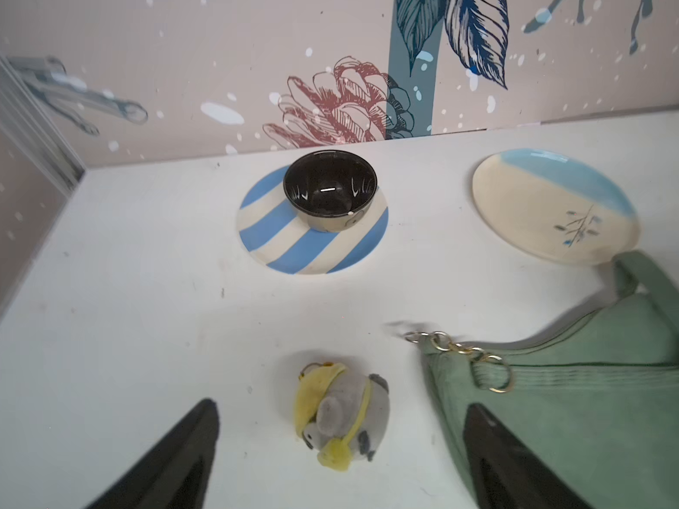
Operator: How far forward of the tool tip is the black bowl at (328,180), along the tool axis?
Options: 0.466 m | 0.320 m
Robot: 0.320 m
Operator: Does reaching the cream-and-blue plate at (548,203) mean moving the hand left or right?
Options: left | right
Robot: right
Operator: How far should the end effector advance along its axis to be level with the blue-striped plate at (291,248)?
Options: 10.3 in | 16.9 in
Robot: 10.3 in
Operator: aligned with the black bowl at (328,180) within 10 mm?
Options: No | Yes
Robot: No
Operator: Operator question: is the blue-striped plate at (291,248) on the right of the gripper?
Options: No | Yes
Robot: No
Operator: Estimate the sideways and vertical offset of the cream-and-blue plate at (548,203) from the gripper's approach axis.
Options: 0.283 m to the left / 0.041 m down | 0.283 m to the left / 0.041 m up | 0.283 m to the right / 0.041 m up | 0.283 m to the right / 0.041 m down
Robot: 0.283 m to the right / 0.041 m down
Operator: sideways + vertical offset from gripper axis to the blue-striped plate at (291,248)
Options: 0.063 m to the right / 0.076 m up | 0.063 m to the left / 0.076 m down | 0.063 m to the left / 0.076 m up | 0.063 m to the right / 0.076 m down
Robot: 0.063 m to the left / 0.076 m down
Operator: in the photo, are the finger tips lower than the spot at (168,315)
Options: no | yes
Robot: yes
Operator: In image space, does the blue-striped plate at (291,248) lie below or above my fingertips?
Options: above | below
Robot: above
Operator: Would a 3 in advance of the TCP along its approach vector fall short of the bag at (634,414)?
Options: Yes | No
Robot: Yes
